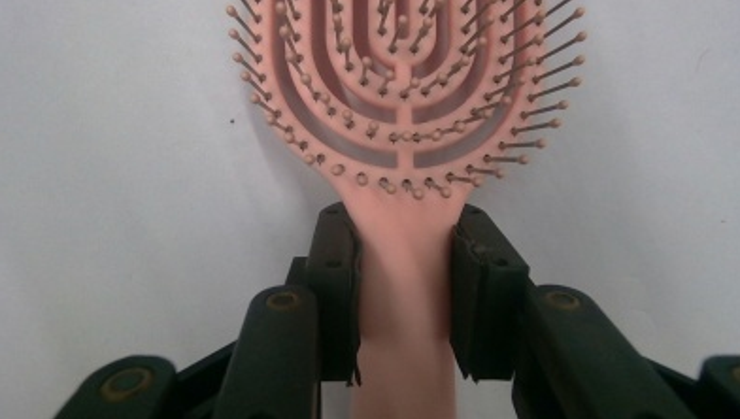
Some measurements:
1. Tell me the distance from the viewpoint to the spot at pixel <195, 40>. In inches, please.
4.1 inches
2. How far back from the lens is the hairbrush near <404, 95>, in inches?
3.1 inches
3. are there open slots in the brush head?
yes, curved ones
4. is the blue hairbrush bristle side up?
The bristles do face the camera, but the brush is pink, not blue.
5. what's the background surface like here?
plain, pale grey-white surface
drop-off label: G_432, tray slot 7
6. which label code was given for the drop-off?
G_432
